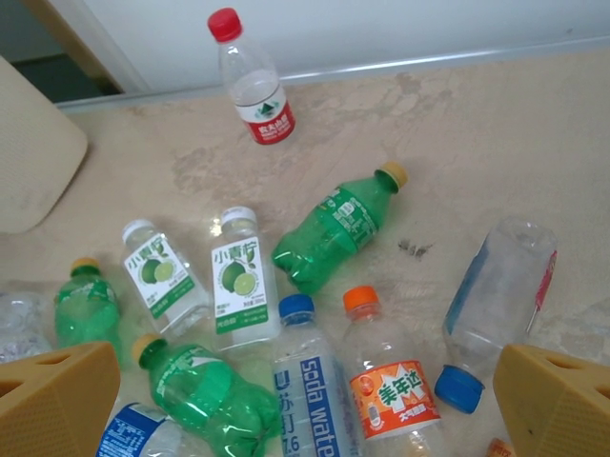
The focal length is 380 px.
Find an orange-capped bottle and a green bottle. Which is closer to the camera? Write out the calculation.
Orange-capped bottle: pixel (386, 382), depth ≈ 26.7 cm
Green bottle: pixel (334, 229), depth ≈ 34.9 cm
Comparison: 26.7 < 34.9
Closer: orange-capped bottle
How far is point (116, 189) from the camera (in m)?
0.557
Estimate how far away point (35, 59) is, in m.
3.009
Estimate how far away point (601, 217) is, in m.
0.339
